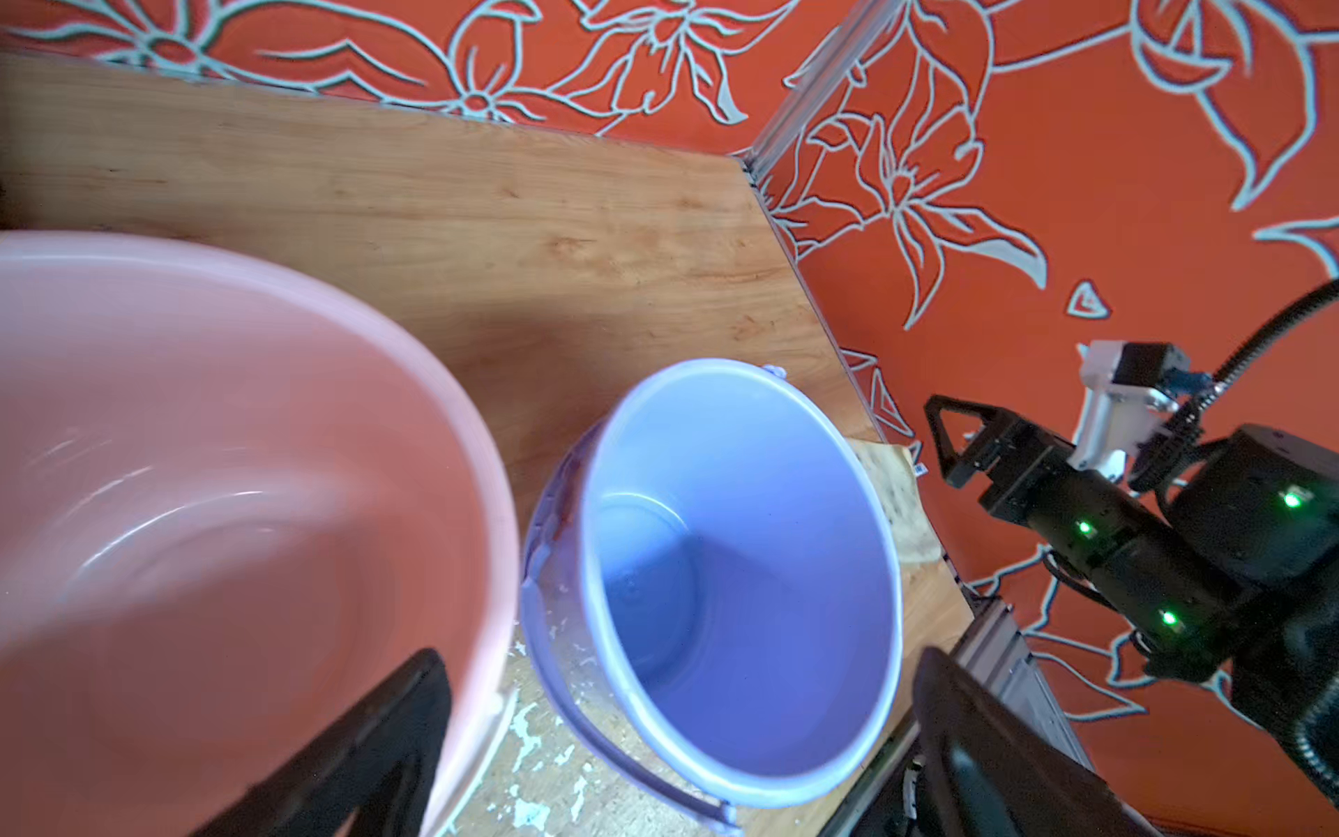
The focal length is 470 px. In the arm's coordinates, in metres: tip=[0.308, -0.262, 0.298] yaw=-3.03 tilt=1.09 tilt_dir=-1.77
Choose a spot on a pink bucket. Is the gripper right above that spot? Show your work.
Pink bucket: at (258, 515)
Where the gripper would land: (455, 693)
Error right in the image ≈ -0.131 m
Error up in the image ≈ 0.087 m
Image right, in the arm's axes = (cos(yaw), sin(yaw)) = (cos(-3.03), sin(-3.03)) = (-0.994, -0.111)
Image up, in the arm's axes = (-sin(yaw), cos(yaw)) = (0.111, -0.994)
Move = error right × image right + error up × image up = -0.131 × (-0.994, -0.111) + 0.087 × (0.111, -0.994) = (0.140, -0.072) m
Target = tip + move = (0.308, -0.262) + (0.140, -0.072) = (0.448, -0.334) m
Length of the move = √(0.140² + (-0.072)²) = 0.157 m
Lined up (within 0.02 m)? 0.157 ≥ 0.02, so no
